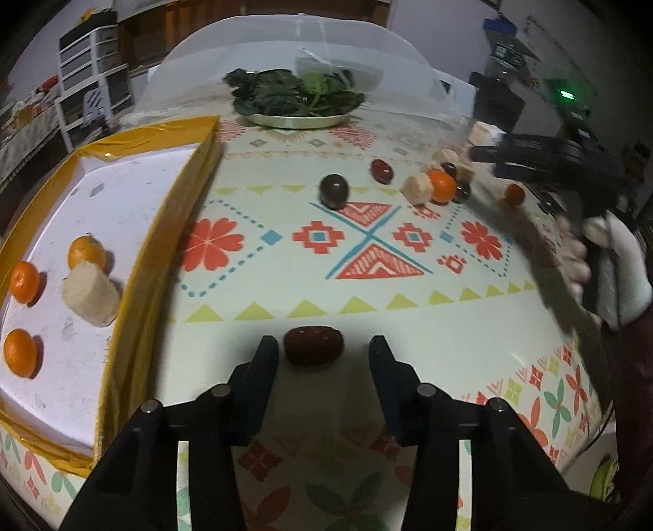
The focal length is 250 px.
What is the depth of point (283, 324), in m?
0.138
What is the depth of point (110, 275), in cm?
13.3
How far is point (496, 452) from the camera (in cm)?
4.0
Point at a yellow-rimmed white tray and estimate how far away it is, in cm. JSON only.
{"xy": [205, 163], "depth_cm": 18.5}
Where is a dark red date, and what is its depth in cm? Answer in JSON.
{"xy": [313, 345], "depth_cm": 11.7}
